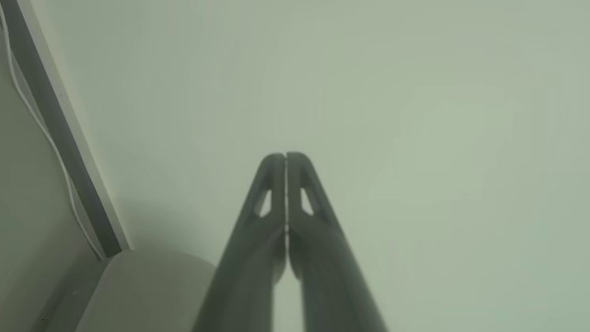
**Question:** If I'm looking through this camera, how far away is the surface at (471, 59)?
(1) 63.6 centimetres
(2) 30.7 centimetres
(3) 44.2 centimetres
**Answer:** (1) 63.6 centimetres

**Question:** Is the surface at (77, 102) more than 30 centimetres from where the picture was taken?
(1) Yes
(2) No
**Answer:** (1) Yes

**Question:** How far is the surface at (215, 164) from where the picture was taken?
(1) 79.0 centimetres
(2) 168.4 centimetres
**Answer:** (1) 79.0 centimetres

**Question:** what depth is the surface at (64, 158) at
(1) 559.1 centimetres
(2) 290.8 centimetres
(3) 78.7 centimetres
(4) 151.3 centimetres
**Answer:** (3) 78.7 centimetres

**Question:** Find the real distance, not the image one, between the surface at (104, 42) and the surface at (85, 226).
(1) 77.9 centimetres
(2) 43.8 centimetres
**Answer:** (2) 43.8 centimetres

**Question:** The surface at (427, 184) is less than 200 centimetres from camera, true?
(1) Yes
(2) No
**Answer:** (1) Yes

